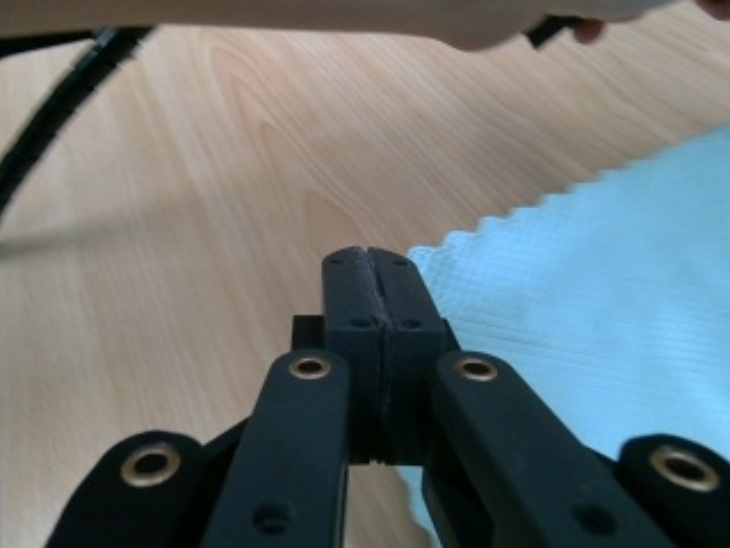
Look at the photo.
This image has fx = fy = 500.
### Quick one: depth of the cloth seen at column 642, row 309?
19.5 cm

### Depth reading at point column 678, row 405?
17.1 cm

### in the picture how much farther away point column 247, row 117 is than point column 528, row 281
6.6 cm

